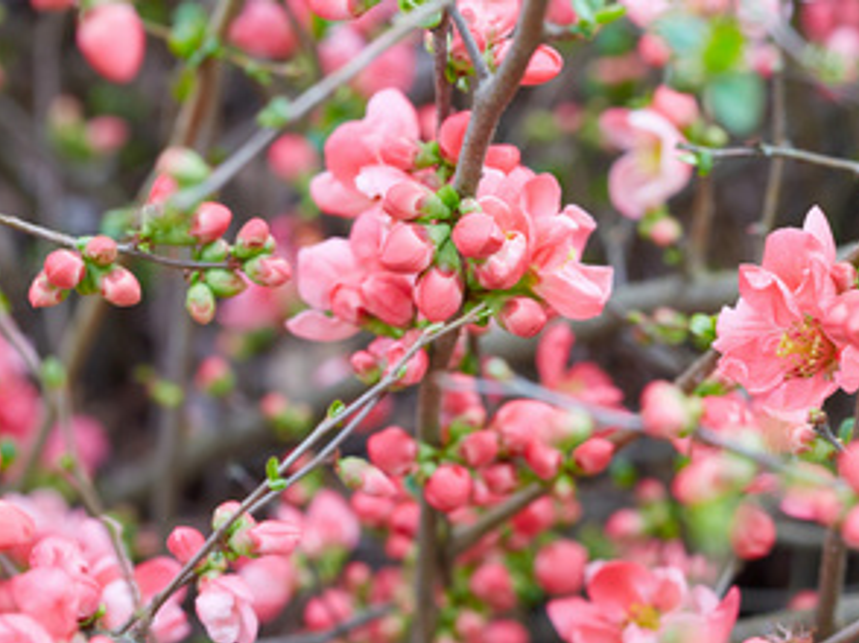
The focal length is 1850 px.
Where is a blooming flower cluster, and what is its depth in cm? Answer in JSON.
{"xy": [439, 235], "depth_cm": 40.3}
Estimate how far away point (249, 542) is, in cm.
40.7
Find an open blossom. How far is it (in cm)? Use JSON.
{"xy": [799, 322], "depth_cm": 41.4}
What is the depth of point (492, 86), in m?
0.388
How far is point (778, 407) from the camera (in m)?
0.417
